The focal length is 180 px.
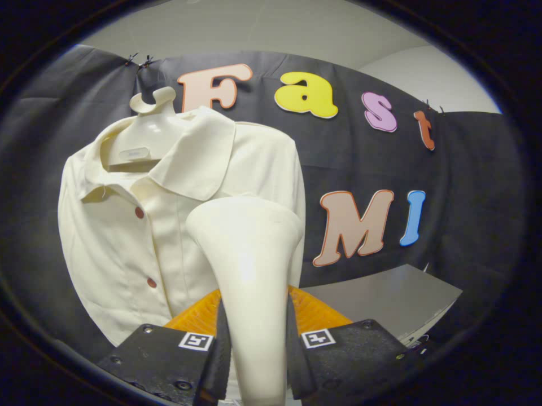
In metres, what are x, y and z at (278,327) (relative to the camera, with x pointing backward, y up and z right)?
(-0.083, -0.085, 0.006)

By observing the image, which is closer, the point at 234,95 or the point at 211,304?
the point at 211,304

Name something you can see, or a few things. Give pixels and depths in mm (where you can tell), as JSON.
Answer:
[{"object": "cream garment steamer", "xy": [250, 265]}, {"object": "cream shirt", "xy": [131, 225], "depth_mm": 160}, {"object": "black cloth wall", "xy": [459, 185]}, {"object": "white hanger", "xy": [151, 120]}, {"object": "grey tabletop", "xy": [391, 301], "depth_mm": 312}]

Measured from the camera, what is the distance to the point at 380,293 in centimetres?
36.3

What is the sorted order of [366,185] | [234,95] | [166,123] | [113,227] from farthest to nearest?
[366,185] > [234,95] > [166,123] > [113,227]

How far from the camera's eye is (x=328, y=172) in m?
0.547

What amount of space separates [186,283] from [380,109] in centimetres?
86.7

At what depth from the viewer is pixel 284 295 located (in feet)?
0.341

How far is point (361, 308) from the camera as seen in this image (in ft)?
1.041

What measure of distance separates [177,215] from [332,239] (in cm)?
52.8

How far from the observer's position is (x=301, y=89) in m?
0.504

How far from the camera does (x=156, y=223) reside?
0.161m

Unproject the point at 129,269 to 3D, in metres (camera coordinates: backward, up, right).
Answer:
(-0.159, -0.095, -0.176)

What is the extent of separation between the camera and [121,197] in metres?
0.153

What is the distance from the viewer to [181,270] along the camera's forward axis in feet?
0.555

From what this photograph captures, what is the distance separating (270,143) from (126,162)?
17.8 cm

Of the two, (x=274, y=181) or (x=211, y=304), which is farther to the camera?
(x=274, y=181)

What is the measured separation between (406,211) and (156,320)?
2.883 ft
